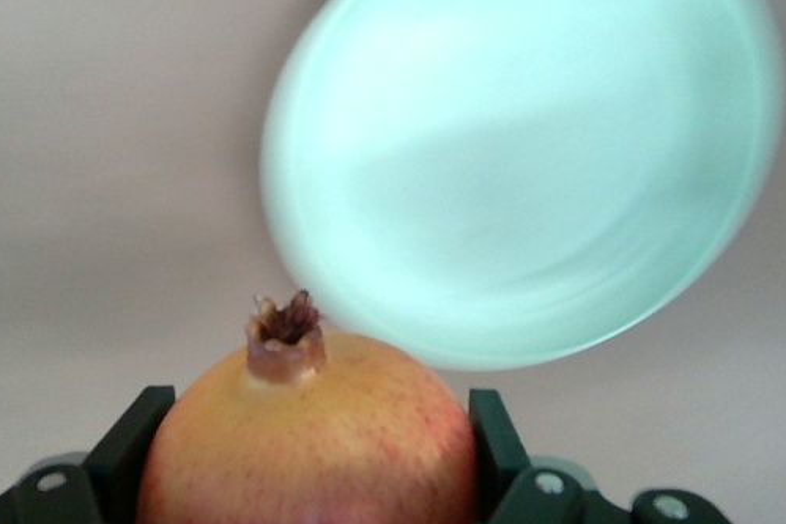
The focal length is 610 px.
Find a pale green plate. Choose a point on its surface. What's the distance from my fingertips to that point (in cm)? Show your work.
Where the fingertips would meet: at (326, 411), depth ≈ 16.4 cm
Pale green plate: at (522, 131), depth ≈ 28.7 cm
Ahead = object depth − fingertip depth = 28.7 − 16.4 = 12.3 cm
Right of the fingertips ≈ 8.4 cm
Down from the fingertips ≈ -8.7 cm
Straight-line distance = √(ahead² + right² + down²) = √(12.3² + 8.4² + (-8.7)²) = 17.2 cm
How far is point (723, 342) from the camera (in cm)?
35.6
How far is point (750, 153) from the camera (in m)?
0.281
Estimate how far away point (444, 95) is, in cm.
27.7
